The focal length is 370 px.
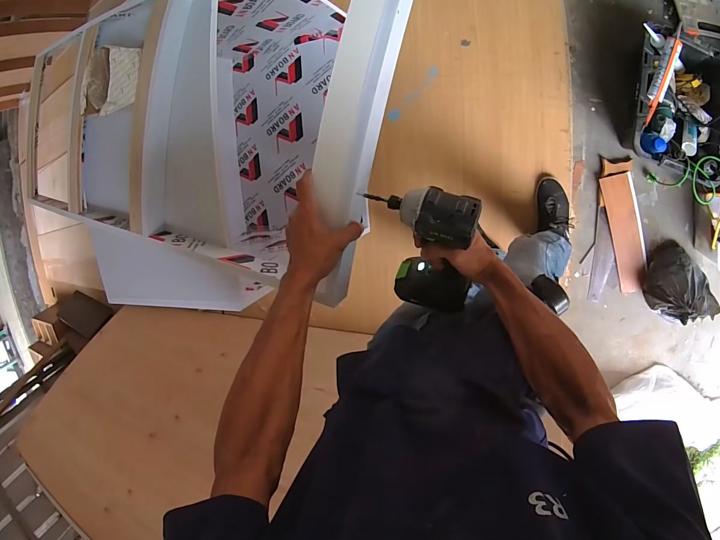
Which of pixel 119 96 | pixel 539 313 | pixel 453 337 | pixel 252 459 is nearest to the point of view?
pixel 252 459

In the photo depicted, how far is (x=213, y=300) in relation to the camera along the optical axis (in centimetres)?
71.8

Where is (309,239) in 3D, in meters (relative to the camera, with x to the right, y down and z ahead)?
(-0.065, -0.040, 0.472)

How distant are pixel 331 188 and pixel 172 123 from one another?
1.296ft

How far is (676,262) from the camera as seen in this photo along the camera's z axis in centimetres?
86.7

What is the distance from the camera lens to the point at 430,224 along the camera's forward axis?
1.466 ft

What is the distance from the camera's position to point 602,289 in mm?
1084

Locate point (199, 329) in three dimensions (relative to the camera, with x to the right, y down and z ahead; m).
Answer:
(-0.773, 0.261, 1.644)

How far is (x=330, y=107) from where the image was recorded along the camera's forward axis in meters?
0.463

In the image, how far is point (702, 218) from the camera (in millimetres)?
807

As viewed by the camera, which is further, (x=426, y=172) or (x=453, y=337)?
(x=426, y=172)

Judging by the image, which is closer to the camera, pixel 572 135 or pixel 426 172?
pixel 572 135

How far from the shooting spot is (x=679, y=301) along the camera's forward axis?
821 mm

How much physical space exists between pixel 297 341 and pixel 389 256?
2.859 feet

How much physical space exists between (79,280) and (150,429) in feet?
4.256

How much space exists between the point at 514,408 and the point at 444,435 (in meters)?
0.093

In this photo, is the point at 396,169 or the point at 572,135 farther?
the point at 396,169

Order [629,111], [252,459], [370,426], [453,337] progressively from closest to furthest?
[252,459] < [370,426] < [453,337] < [629,111]

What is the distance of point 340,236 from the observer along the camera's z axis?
0.483m

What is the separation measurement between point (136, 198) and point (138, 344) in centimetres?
125.0

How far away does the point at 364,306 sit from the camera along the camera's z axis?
1.499m

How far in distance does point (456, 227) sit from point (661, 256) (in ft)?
3.327

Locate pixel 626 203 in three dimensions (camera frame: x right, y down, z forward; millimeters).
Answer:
(843, -246, 962)
